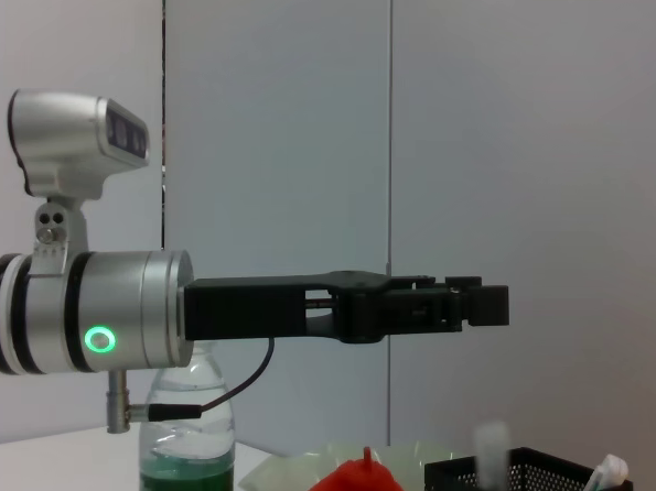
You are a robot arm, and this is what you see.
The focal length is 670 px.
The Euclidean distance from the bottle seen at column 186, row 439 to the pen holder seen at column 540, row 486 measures 20 centimeters.
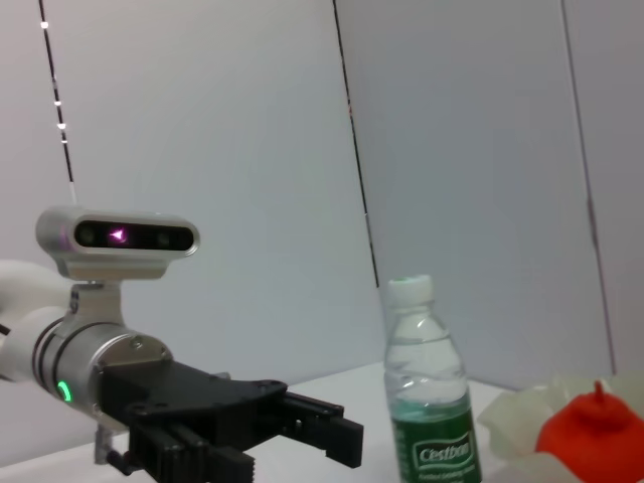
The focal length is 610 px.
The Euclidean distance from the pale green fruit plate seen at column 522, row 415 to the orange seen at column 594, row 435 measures 8 centimeters.
